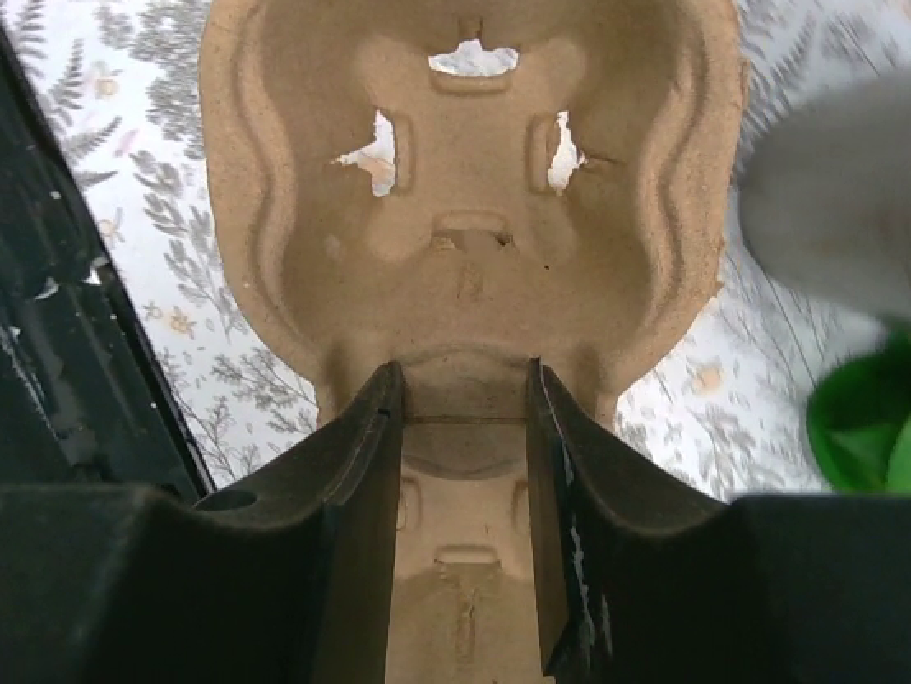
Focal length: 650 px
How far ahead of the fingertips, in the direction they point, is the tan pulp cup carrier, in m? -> 0.031 m
